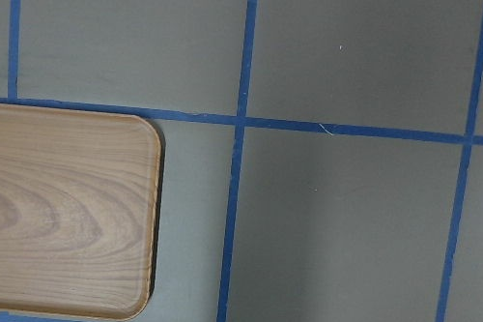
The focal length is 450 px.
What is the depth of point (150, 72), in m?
0.471
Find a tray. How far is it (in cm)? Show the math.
Position in the image: (20, 207)
Opposite edges: (7, 308), (25, 106)
Size in the image = √((25 − 7)² + (308 − 106)²) = 203 px
Actual size ≈ 22.5 cm
Distance from the camera = focal length × actual size / size in the image = 450 × 22.5 / 203 = 49.9 cm
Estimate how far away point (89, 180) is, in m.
0.483
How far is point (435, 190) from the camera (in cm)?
48.2
